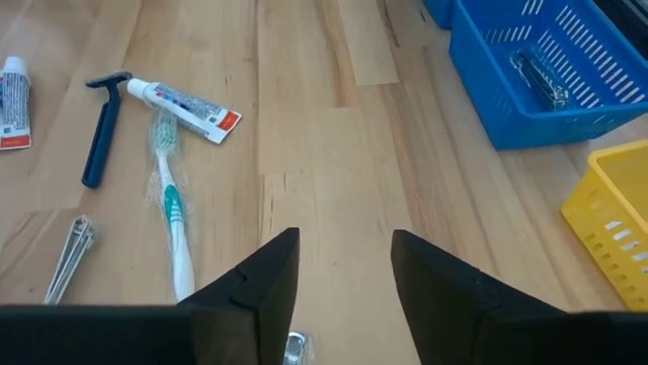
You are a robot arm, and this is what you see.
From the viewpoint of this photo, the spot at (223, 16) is three hundred seventy-two millimetres away.
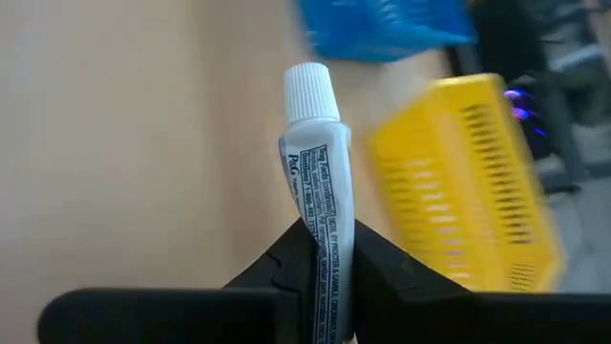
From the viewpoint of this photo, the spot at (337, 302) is eighty-two millimetres away.
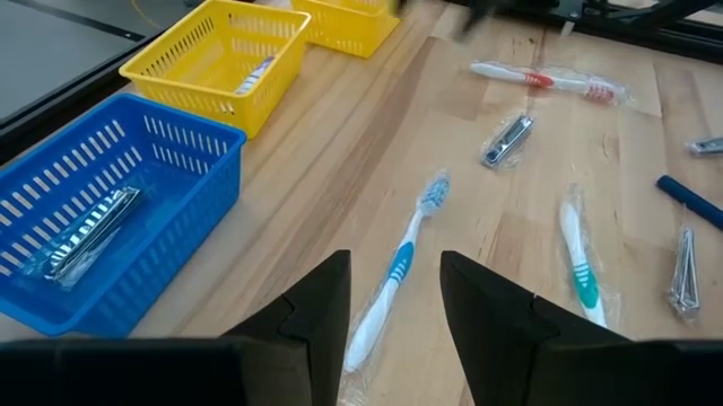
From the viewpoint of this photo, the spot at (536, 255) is two hundred sixty-nine millimetres away.
